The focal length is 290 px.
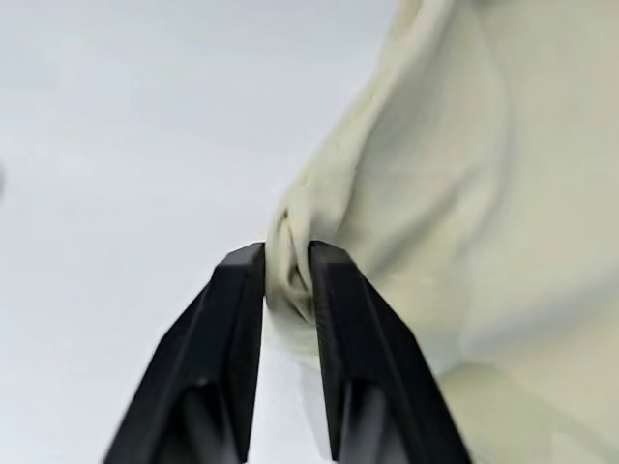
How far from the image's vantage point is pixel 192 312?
6.5 cm

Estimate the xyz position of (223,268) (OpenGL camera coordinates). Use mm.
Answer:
(-21, -6, -73)

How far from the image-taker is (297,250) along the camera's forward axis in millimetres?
88

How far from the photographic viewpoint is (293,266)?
0.290ft

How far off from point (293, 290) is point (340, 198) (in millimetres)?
42

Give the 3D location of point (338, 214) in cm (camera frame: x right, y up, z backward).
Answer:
(1.0, 1.2, -10.6)

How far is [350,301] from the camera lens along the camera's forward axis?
0.065 metres

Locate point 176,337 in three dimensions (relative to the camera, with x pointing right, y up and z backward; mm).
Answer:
(-29, -20, -64)

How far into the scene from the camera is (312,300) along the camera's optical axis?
8.4cm

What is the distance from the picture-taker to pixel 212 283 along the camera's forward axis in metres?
0.070

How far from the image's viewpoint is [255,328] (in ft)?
0.239

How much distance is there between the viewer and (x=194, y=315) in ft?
0.213

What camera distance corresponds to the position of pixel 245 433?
68mm
